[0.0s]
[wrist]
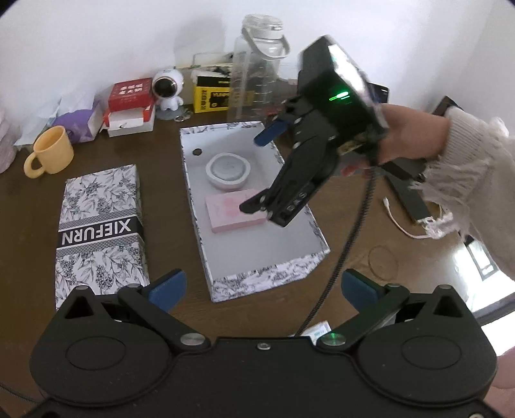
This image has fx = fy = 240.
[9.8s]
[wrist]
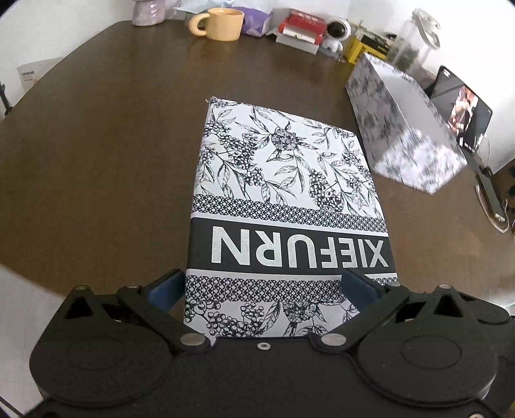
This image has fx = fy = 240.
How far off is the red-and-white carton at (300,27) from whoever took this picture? 48.6 cm
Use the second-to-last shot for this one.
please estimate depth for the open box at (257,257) 37.5 cm
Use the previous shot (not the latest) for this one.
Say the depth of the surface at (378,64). 66.1 cm
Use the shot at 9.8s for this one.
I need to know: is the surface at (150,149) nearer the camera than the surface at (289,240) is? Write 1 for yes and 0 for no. 0
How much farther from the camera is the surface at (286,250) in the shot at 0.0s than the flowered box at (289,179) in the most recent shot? 22.9 cm
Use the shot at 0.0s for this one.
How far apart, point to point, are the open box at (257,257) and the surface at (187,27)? 53.8 cm
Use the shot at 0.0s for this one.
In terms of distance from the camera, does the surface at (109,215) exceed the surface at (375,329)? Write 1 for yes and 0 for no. 1
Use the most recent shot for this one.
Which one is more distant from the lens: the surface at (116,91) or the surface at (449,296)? The surface at (116,91)
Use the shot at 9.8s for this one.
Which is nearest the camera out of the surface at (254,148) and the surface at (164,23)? The surface at (254,148)
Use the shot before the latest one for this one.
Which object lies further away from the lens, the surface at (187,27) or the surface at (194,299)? The surface at (187,27)
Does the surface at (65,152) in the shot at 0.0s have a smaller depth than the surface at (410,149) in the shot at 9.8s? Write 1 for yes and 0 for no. 0
